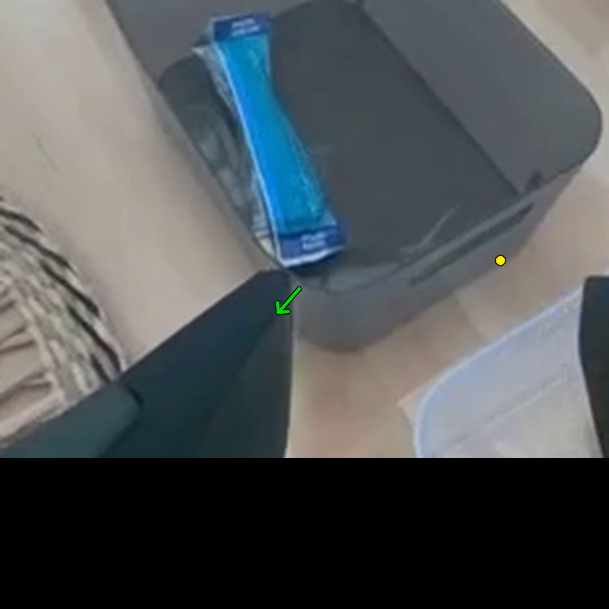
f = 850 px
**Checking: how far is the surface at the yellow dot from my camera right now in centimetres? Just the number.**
36.5

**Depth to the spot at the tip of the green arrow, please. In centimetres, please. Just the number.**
9.4

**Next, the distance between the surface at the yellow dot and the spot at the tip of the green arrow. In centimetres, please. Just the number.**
28.5

